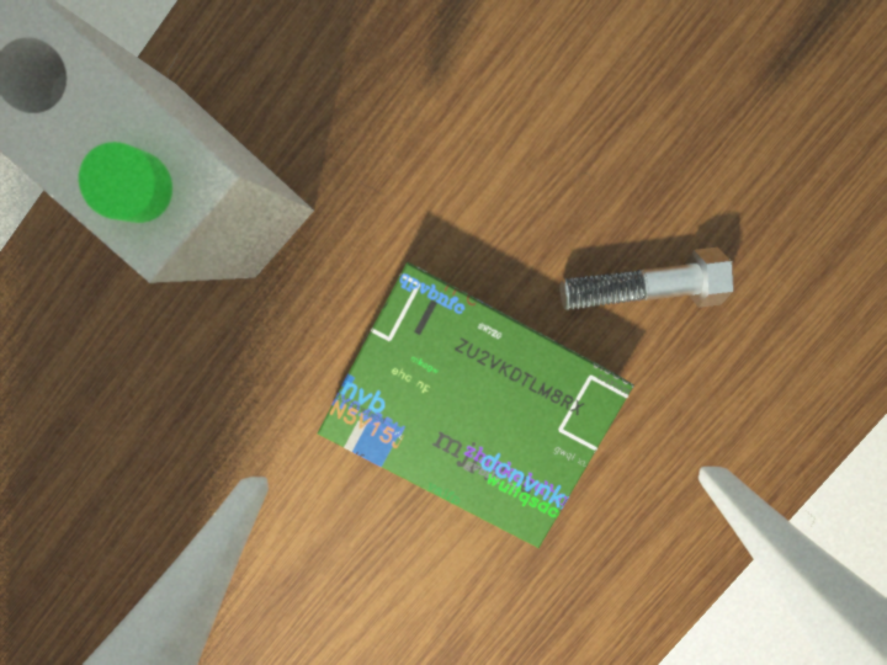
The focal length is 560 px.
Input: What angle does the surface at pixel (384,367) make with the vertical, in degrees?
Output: 90
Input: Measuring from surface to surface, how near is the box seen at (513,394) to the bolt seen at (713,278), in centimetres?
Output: 1.2
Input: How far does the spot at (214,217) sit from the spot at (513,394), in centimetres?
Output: 11.6
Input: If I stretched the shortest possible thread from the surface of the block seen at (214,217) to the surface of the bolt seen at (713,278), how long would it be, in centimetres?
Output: 9.8
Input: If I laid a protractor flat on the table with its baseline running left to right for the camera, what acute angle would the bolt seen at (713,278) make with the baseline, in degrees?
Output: 7
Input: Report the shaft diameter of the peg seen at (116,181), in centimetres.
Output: 1.7
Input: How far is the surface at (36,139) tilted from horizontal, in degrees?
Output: 0
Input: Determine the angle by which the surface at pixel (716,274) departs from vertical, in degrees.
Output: 90
